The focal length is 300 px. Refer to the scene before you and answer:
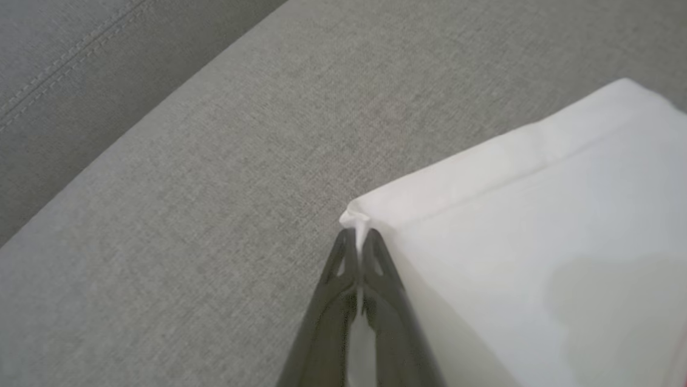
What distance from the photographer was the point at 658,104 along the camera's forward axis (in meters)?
0.100

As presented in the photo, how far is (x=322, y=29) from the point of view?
0.151 m

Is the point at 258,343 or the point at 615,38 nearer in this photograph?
the point at 258,343

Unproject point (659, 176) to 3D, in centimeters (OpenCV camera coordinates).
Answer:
(10.4, -0.6, 8.9)

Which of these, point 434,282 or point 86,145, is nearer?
point 434,282

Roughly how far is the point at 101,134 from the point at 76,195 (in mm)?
127

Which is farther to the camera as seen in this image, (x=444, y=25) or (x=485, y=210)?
(x=444, y=25)

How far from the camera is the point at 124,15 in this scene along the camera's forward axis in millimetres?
228

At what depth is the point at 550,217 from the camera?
0.091m

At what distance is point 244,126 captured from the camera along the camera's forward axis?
131mm

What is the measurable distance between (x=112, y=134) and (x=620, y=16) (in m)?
0.332

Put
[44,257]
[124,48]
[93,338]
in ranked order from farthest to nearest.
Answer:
[124,48] > [44,257] > [93,338]

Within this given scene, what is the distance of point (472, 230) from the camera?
95 millimetres

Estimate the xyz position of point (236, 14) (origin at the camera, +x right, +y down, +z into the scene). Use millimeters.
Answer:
(-93, -157, 271)

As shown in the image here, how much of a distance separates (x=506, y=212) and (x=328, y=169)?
0.211ft

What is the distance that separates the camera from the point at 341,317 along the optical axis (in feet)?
0.236

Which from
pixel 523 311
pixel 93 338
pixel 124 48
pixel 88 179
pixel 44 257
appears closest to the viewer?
pixel 523 311

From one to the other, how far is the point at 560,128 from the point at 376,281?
87mm

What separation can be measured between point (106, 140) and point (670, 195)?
1.106 ft

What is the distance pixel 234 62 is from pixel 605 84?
0.544ft

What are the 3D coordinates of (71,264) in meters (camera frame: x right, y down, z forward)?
(-0.110, 0.029, 0.120)

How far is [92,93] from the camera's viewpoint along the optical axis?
9.05 inches

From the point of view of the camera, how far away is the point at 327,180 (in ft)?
0.370
